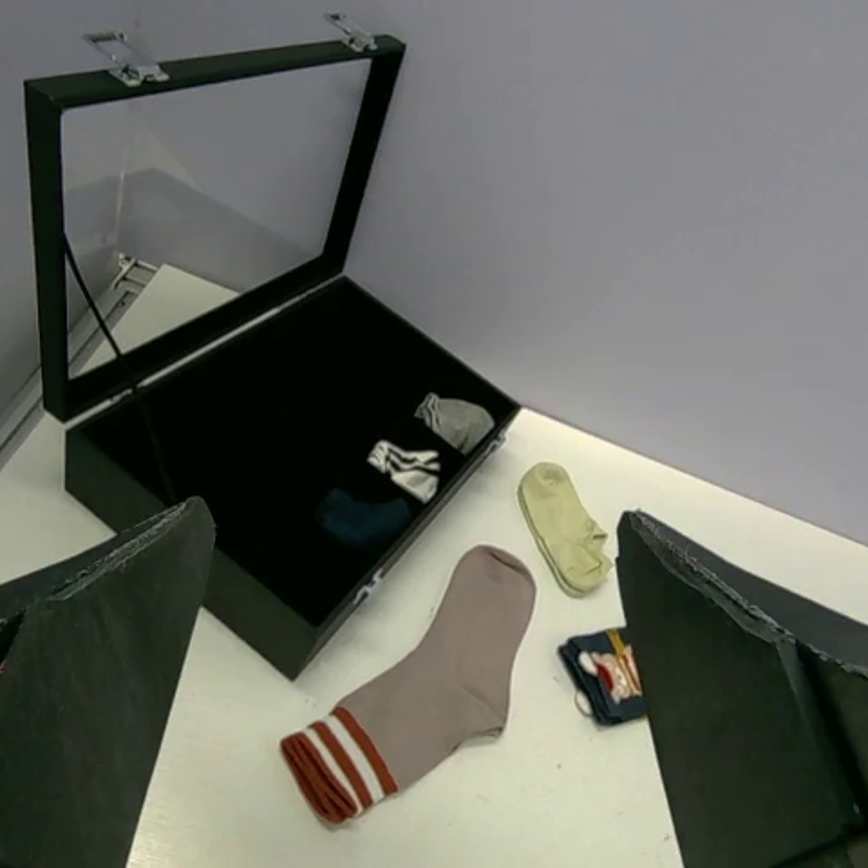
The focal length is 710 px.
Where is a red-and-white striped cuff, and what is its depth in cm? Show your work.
Position in the image: (340, 773)
Endpoints: (312, 724), (364, 811)
Size in pixels = √((364 - 312)² + (811 - 724)²) = 101 px
True size ≈ 7.0 cm
Distance = focal length · true size / size in pixels = 710 · 7.0 / 101 = 49.2 cm
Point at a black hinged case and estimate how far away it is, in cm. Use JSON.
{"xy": [268, 420], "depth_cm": 62.5}
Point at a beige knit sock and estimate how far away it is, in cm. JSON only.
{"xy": [404, 722], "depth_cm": 54.3}
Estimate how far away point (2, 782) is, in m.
0.079
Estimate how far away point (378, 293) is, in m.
0.796
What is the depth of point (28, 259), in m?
0.566
